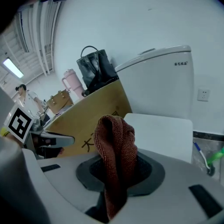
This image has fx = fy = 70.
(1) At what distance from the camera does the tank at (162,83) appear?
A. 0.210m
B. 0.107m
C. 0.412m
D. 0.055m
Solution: A
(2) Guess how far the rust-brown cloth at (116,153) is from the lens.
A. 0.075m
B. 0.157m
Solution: A
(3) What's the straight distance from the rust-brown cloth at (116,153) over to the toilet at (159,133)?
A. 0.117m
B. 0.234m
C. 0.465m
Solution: B
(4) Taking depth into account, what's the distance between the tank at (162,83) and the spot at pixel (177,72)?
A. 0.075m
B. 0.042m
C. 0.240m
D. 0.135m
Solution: A
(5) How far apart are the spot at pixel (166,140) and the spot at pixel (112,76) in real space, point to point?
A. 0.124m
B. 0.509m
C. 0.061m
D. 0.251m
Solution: B
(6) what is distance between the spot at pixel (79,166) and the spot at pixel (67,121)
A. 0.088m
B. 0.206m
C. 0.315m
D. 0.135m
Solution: C
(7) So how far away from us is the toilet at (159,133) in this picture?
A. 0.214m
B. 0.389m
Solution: A
